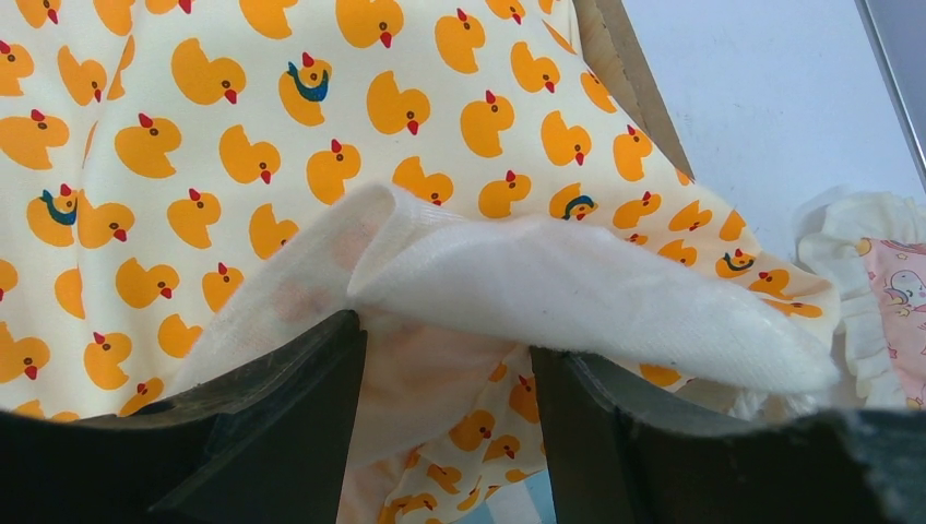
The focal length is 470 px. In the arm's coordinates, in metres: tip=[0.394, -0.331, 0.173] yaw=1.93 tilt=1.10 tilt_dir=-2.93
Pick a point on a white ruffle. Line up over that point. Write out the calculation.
White ruffle: at (882, 217)
Spot straight below the gripper: (444, 321)
Offset right in the image ~ 0.382 m
Offset up in the image ~ 0.101 m
Image right, in the arm's axes = (cos(yaw), sin(yaw)) = (cos(1.93), sin(1.93)) = (-0.352, 0.936)
Image up, in the arm's axes = (-sin(yaw), cos(yaw)) = (-0.936, -0.352)
Move = offset right * image right + offset up * image up = 0.382 * (-0.352, 0.936) + 0.101 * (-0.936, -0.352) = (-0.229, 0.322) m
Goal = tip + move = (0.394, -0.331) + (-0.229, 0.322) = (0.165, -0.009) m
Length of the move = sqrt((-0.229)**2 + 0.322**2) = 0.395 m
Lined up before moving (within 0.02 m)? 0.395 >= 0.02, so no
